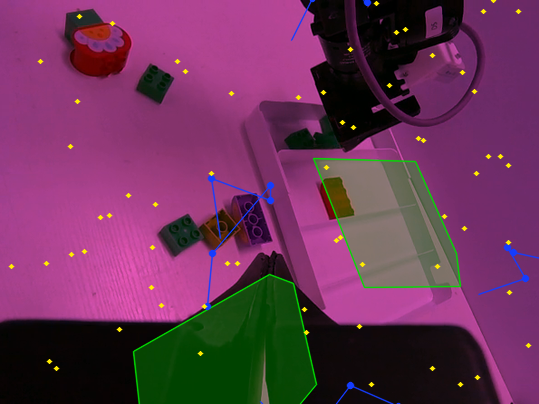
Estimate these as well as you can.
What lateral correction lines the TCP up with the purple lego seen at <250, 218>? Left: 3.6 cm.
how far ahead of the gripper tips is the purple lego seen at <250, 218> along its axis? Approx. 19.3 cm.
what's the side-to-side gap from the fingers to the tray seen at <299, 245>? Right: 2.3 cm.
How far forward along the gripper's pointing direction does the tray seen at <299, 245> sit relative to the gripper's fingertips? Approx. 17.3 cm.
